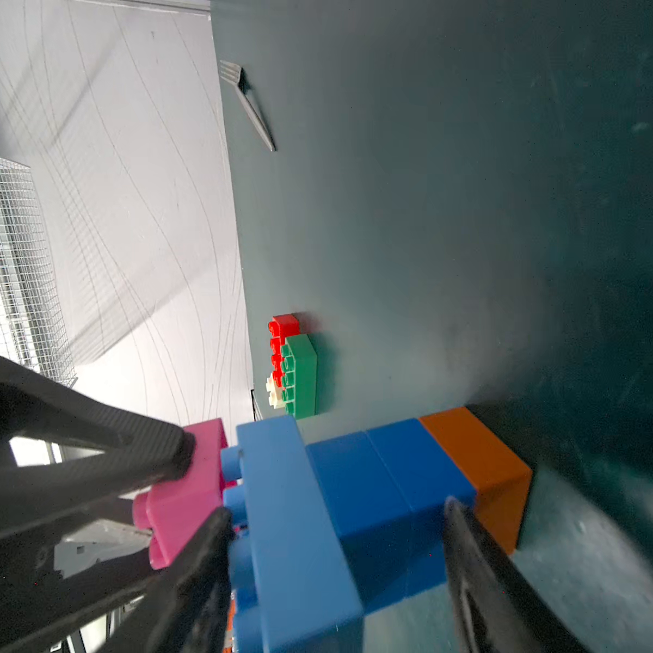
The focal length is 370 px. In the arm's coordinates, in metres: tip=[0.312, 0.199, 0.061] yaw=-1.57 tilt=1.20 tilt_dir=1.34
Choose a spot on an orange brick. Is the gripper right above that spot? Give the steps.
Orange brick: pixel (487, 461)
Spot straight below the gripper: (496, 479)
Error right in the picture ≈ 0.005 m, after correcting for the viewing angle (in raw pixels, the point is left of the landing spot)
Error up in the picture ≈ 0.012 m
Picture right, in the arm's axes = (cos(yaw), sin(yaw)) = (cos(-1.57), sin(-1.57)) = (0.001, -1.000)
Picture up, in the arm's axes = (-sin(yaw), cos(yaw)) = (1.000, 0.001)
Move = error right × picture right + error up × picture up = 0.005 × (0.001, -1.000) + 0.012 × (1.000, 0.001) = (0.012, -0.005) m
New position = tip + move = (0.312, 0.199) + (0.012, -0.005) = (0.324, 0.194) m
Length of the move = √(0.012² + (-0.005)²) = 0.013 m
Lined up (within 0.02 m)? 0.013 < 0.02, so yes
